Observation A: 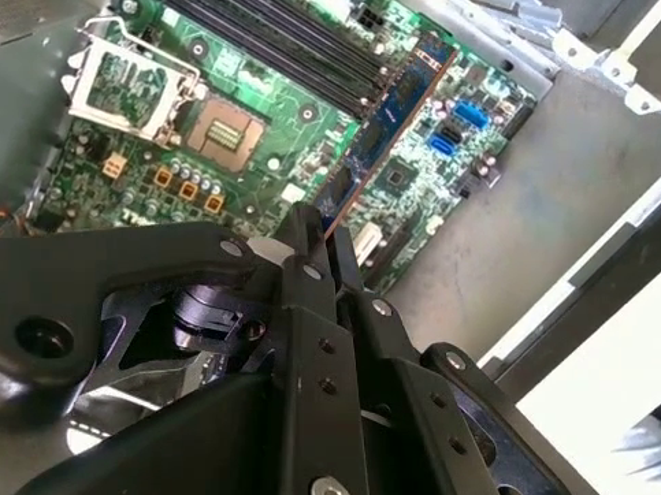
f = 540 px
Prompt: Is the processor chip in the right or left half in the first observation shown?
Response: left

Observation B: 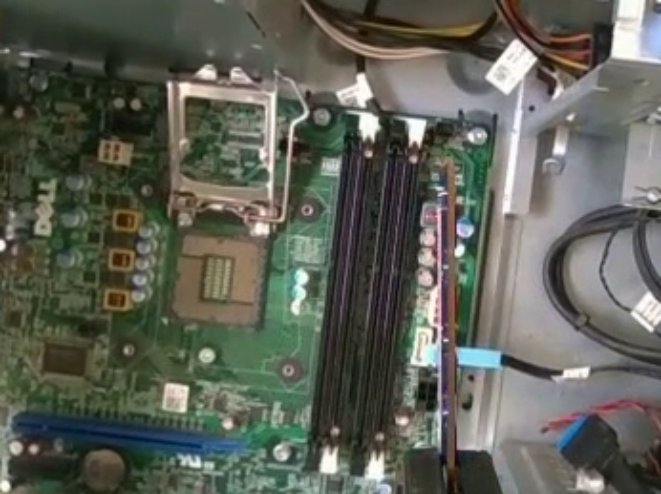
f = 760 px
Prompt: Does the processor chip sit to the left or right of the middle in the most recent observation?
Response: left

